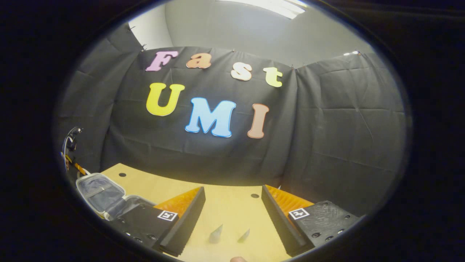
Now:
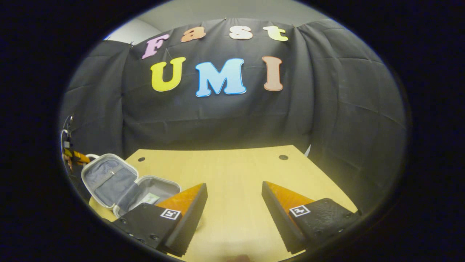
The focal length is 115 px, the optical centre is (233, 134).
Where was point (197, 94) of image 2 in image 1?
[186, 128]
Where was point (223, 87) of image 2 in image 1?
[211, 128]
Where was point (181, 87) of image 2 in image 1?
[173, 117]
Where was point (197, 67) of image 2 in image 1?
[192, 100]
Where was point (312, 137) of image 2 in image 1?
[282, 180]
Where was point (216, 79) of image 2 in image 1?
[207, 118]
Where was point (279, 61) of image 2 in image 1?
[267, 109]
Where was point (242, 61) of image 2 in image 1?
[234, 105]
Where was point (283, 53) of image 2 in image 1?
[273, 100]
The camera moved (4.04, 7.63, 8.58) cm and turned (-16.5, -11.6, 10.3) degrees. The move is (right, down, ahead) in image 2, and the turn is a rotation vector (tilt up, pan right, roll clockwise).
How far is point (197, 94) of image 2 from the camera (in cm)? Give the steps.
Same point in image 1: (186, 128)
Lens distortion: too large to triangulate
Depth ≈ 70.1 cm
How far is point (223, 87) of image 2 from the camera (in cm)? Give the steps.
Same point in image 1: (211, 128)
Lens distortion: too large to triangulate
Depth ≈ 69.0 cm
